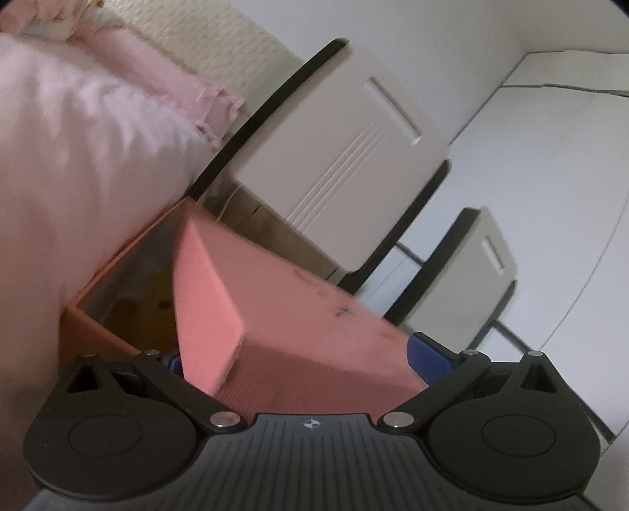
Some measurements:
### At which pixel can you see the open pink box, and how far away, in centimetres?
[118, 255], 15.8 centimetres

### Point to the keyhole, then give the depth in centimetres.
I'd need a view that shows the keyhole, and this one doesn't.

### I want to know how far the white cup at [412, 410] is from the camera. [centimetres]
I can't tell, because I don't see any white cup.

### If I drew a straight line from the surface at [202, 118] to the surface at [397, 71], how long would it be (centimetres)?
105.5 centimetres

